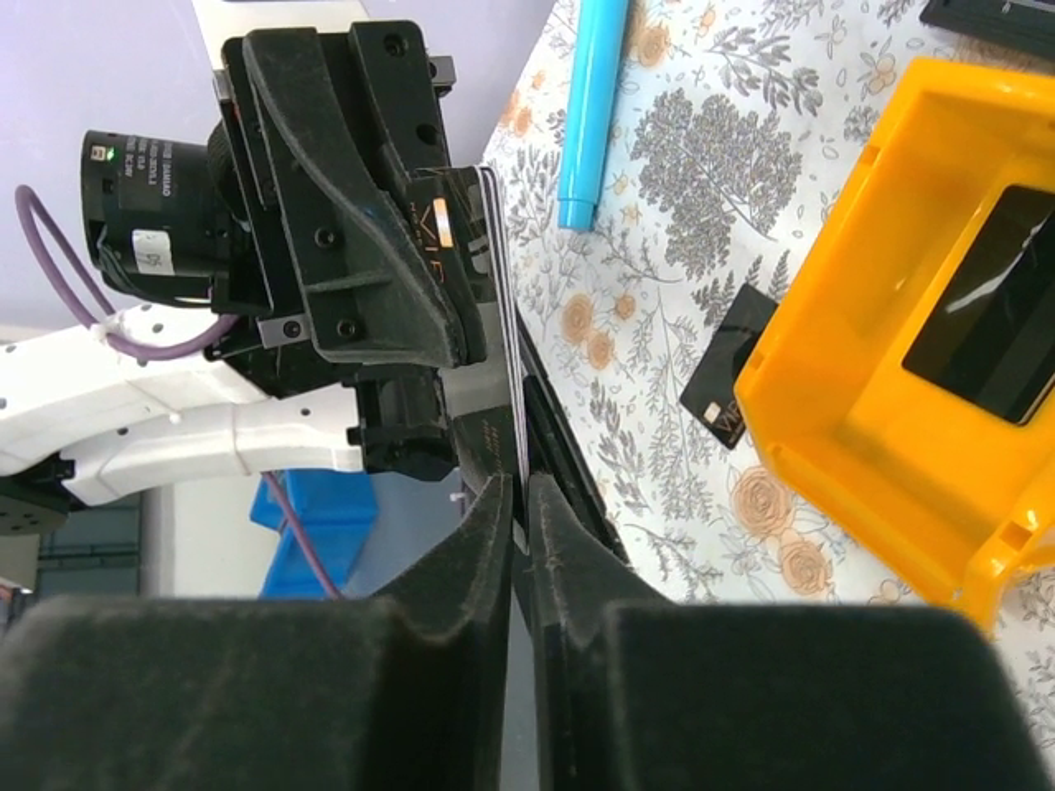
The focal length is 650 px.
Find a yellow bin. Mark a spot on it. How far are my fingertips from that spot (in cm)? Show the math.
Where the fingertips would meet: at (521, 488), depth ≈ 14.9 cm
Yellow bin: at (895, 379), depth ≈ 29.9 cm
Forward = object depth - fingertip depth = 29.9 - 14.9 = 15.0 cm
Right of the fingertips ≈ 17.3 cm
Down from the fingertips ≈ -3.0 cm
Distance = √(forward² + right² + down²) = √(15.0² + 17.3² + (-3.0)²) = 23.1 cm
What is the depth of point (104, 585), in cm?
213.6
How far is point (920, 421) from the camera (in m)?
0.29
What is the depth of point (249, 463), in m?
0.47
